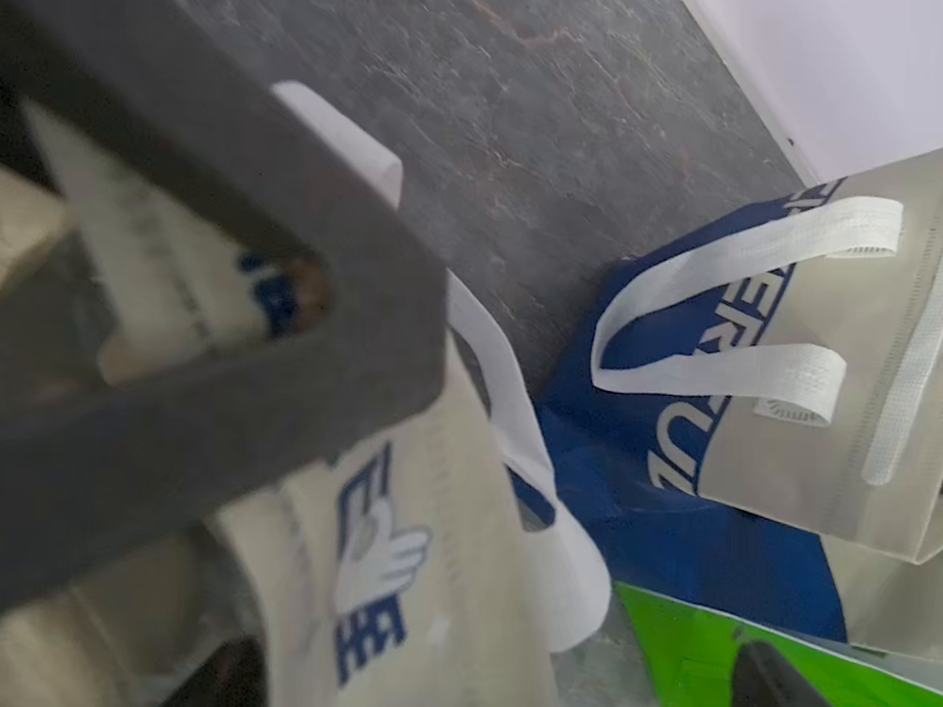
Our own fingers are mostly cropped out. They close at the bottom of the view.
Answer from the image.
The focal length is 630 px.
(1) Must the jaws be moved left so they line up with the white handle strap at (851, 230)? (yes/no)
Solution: no
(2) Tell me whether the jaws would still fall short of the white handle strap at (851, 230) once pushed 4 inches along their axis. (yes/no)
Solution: yes
